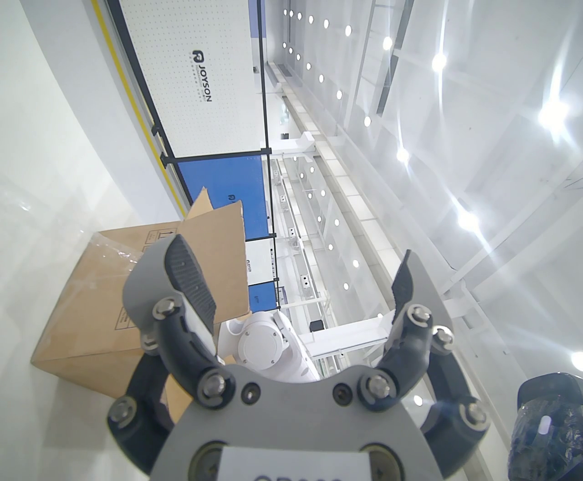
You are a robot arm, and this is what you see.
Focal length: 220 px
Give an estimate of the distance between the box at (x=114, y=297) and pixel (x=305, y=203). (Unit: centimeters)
Around 779.4 centimeters.

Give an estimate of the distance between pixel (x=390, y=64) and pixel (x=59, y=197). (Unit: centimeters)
Around 548.3 centimeters.

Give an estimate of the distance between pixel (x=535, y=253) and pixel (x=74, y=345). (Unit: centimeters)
Around 373.3 centimeters.

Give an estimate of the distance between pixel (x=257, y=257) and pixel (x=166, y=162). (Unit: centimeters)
Around 217.7 centimeters.

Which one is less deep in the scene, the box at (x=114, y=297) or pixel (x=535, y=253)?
The box at (x=114, y=297), it seems.

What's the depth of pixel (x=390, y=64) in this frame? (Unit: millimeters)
Pixel (x=390, y=64) sits about 4061 millimeters away.

